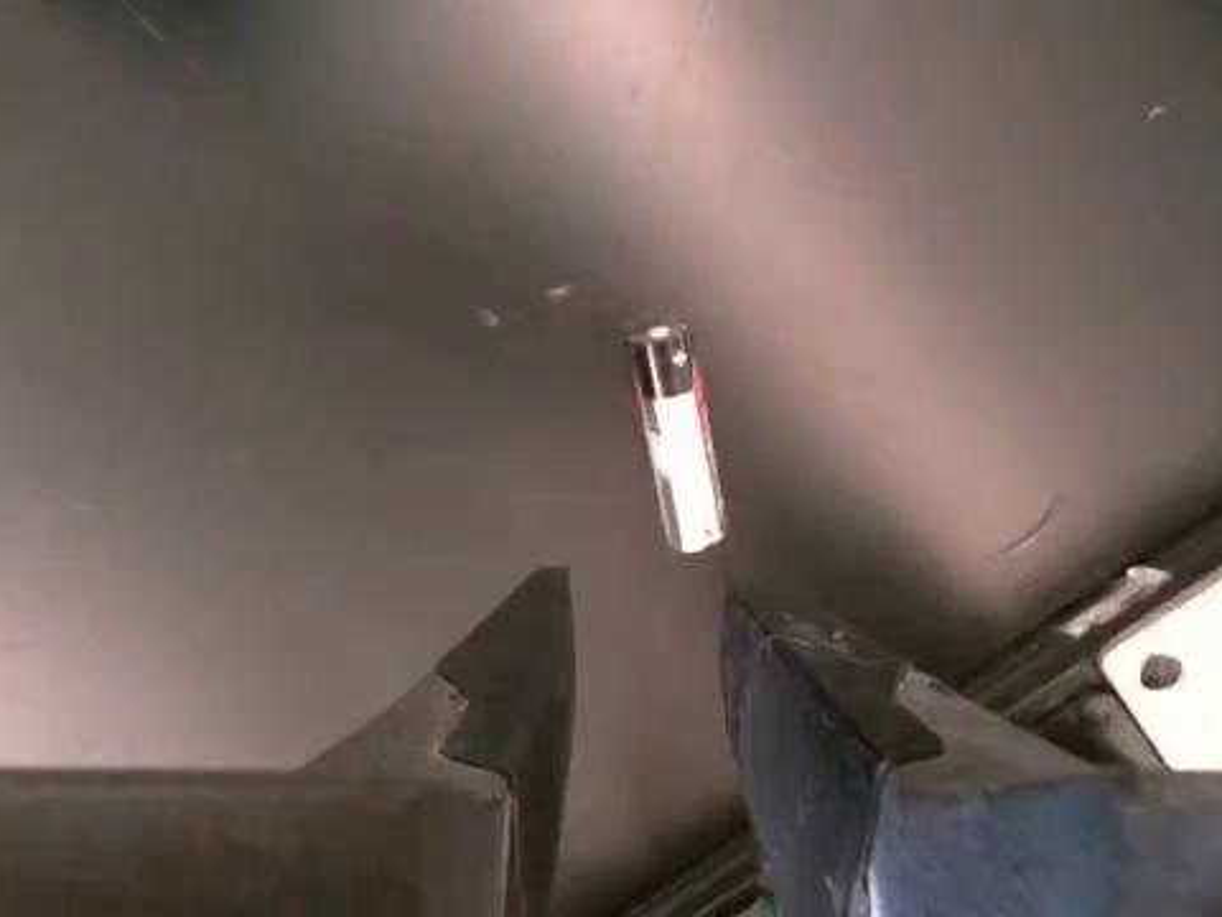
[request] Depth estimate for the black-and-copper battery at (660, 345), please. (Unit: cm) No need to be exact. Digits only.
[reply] 19
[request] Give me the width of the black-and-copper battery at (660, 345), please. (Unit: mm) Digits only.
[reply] 15
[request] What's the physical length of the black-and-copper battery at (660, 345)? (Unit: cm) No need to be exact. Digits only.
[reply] 5
